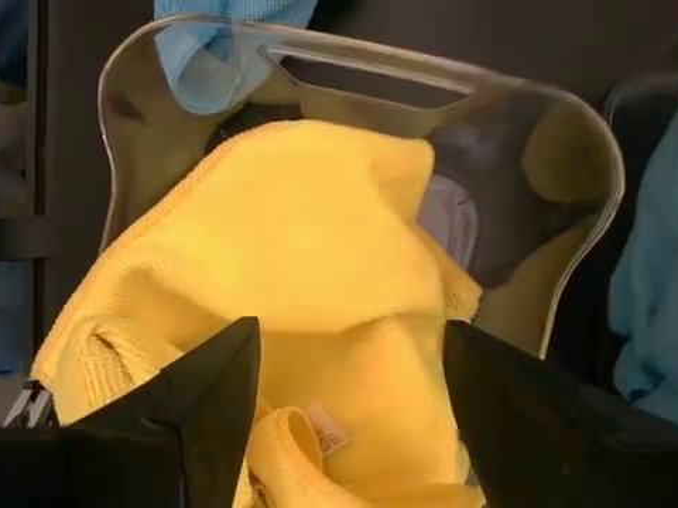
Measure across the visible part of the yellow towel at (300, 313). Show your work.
Actual size ≈ 17.2 cm
Edge pixels: (61, 313), (472, 313)
Size in pixels = 472 - 61 = 411 px
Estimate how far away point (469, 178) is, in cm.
24.8
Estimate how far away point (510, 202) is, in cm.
24.7
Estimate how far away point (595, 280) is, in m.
0.242
